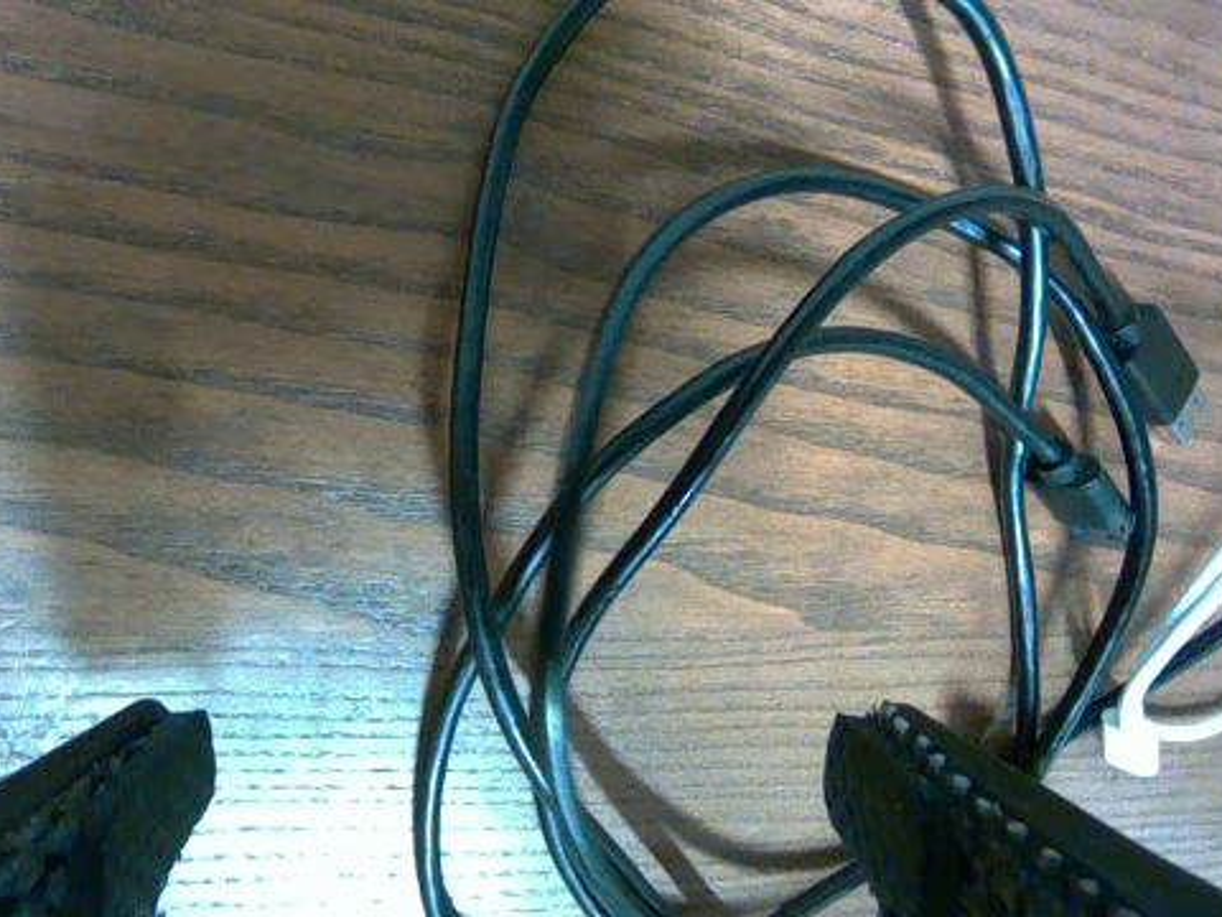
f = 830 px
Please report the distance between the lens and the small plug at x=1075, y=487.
0.175 m
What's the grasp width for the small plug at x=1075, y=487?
0.013 m
